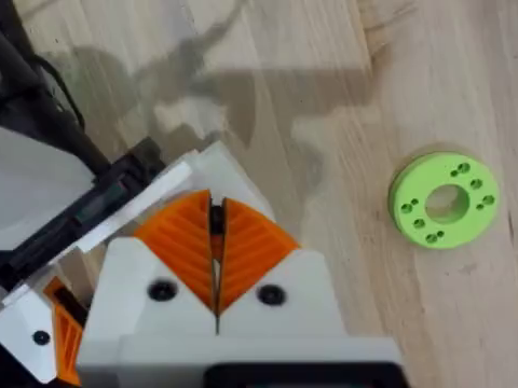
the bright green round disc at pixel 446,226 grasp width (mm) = 88
